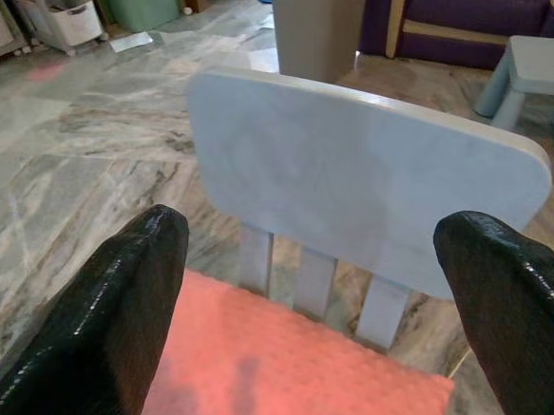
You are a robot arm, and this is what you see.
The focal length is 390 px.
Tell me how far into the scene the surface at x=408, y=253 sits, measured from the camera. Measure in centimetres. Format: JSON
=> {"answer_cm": 36.7}
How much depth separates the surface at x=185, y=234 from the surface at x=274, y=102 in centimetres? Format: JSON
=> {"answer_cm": 25.3}
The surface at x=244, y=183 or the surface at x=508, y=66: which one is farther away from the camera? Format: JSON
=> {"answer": "surface at x=508, y=66"}
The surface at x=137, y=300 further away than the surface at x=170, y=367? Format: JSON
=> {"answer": false}
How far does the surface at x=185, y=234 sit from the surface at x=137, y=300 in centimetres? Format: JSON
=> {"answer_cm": 3.6}
